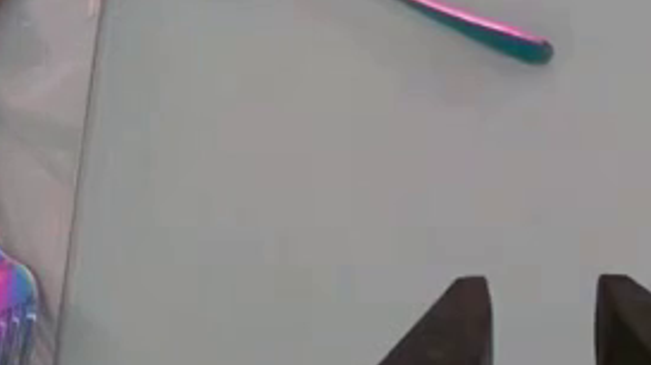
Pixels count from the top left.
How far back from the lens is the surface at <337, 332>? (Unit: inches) 11.9 in
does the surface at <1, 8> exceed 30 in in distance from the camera no
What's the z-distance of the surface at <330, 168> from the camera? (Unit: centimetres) 31.3 cm
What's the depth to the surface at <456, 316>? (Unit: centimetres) 8.9 cm
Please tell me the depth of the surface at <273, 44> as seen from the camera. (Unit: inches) 12.9 in
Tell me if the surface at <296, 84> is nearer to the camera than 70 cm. yes
